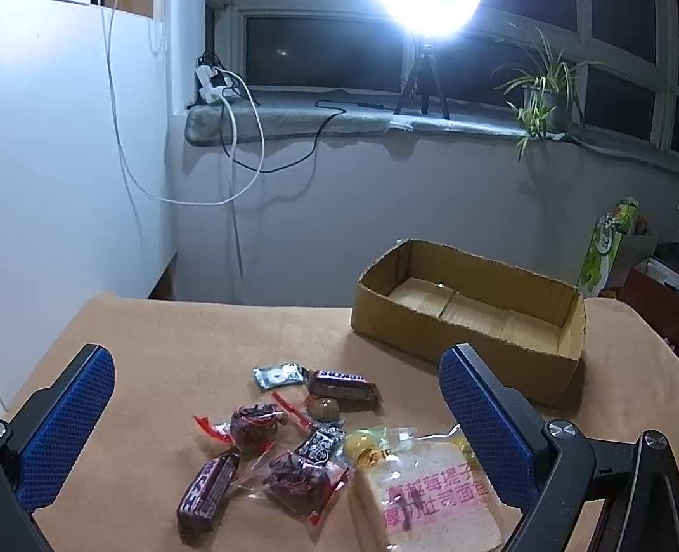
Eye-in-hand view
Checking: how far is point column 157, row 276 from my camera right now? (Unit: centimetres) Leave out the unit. 72.6
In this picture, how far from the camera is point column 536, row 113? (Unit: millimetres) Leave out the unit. 710
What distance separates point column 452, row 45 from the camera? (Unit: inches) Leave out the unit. 53.5
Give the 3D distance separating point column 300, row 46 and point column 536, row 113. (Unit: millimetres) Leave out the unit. 1019
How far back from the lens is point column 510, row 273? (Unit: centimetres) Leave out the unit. 48.6
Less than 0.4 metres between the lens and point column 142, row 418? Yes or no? Yes.
